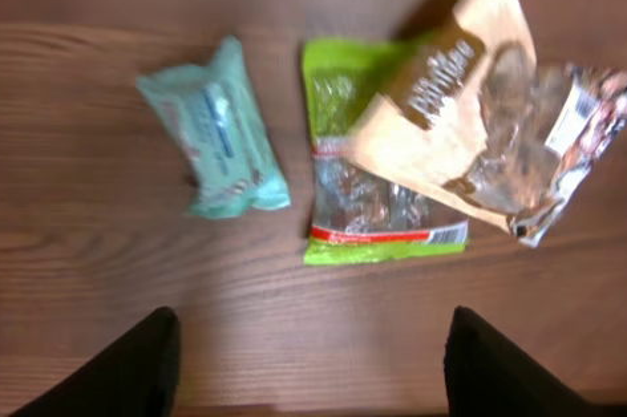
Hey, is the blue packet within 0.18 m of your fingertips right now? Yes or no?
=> no
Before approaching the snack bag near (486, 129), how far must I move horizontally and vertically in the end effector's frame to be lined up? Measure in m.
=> 0.133 m to the right, 0.035 m down
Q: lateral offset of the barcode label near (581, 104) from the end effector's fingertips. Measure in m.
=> 0.209 m to the right
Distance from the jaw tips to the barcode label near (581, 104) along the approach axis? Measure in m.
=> 0.248 m
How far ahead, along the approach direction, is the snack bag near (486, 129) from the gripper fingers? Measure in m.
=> 0.232 m
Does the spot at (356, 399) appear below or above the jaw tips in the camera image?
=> below
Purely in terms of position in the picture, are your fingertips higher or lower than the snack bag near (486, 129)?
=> lower
